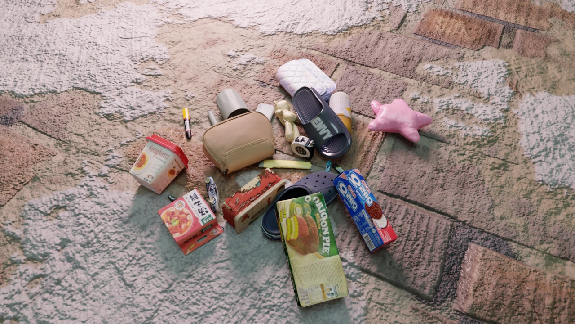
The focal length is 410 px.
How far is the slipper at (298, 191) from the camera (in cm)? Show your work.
Edges: (261, 229), (336, 176)
Physical size across the line of sight ≈ 23.6 cm
Size in pixels = √((336 − 261)² + (229 − 176)²) = 92 px
Distance = focal length × physical size / size in pixels = 410 × 23.6 / 92 = 105.2 cm
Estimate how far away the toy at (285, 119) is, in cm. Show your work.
Edges: (278, 101), (295, 138)
Physical size across the line of sight ≈ 12.5 cm
Size in pixels = √((295 − 278)² + (138 − 101)²) = 41 px
Distance = focal length × physical size / size in pixels = 410 × 12.5 / 41 = 125.0 cm
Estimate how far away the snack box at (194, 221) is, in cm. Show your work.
Edges: (177, 198), (205, 243)
Physical size across the line of sight ≈ 13.2 cm
Size in pixels = √((205 − 177)² + (243 − 198)²) = 53 px
Distance = focal length × physical size / size in pixels = 410 × 13.2 / 53 = 102.1 cm
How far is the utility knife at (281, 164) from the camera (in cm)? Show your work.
Edges: (259, 163), (311, 165)
Physical size across the line of sight ≈ 15.0 cm
Size in pixels = √((311 − 259)² + (165 − 163)²) = 52 px
Distance = focal length × physical size / size in pixels = 410 × 15.0 / 52 = 118.3 cm
